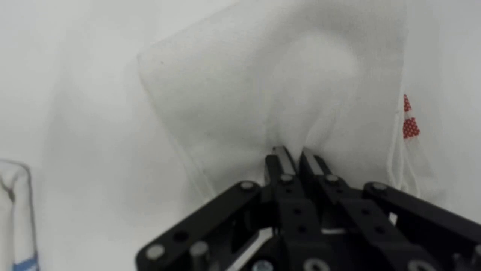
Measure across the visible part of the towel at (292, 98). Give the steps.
Physical size ≈ 14.5 cm
Edge pixels: (152, 101), (403, 96)
Size in pixels = √((403 - 152)² + (101 - 96)²) = 251 px
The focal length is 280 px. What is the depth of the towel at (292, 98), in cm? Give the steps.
Distance from the camera = focal length · physical size / size in pixels = 280 · 14.5 / 251 = 16.2 cm
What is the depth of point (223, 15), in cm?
16.1
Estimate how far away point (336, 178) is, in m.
0.129
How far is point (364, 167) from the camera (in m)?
0.153
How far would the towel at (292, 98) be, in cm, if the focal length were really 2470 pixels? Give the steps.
Distance from the camera = focal length · physical size / size in pixels = 2470 · 14.5 / 251 = 142.7 cm
